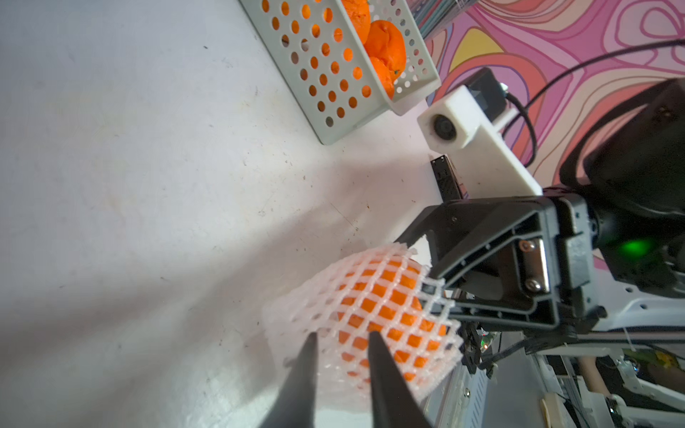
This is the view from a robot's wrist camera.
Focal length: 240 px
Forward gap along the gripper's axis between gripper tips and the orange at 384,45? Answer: 0.29 m
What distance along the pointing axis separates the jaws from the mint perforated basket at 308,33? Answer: 0.17 m
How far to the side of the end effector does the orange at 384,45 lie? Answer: 0.05 m right
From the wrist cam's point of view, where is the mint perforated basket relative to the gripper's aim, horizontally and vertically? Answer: 0.03 m left, 0.12 m up
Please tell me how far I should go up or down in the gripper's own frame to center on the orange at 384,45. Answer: 0.12 m up
